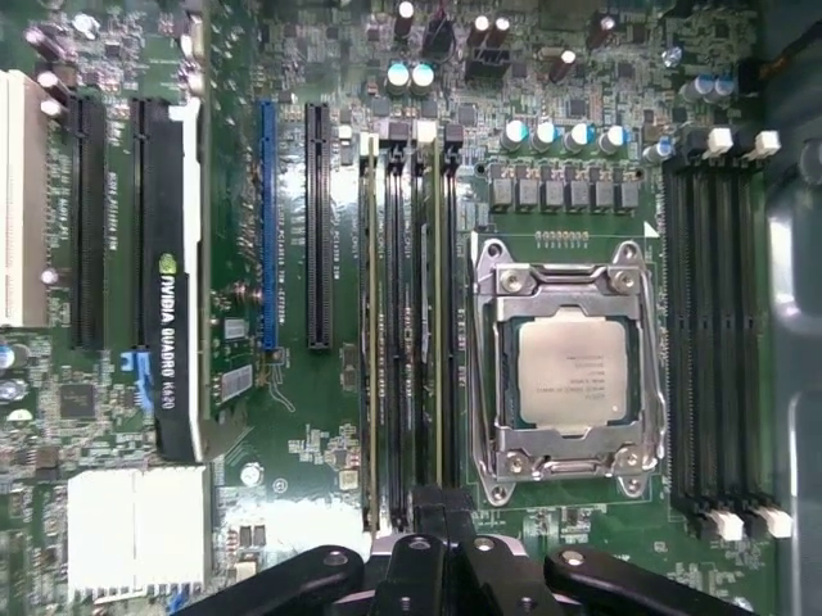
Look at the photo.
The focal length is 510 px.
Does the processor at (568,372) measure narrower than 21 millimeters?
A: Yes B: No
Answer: B
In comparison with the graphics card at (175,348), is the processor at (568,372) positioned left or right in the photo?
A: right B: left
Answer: A
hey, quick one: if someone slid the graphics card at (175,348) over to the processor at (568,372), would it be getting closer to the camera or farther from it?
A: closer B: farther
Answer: B
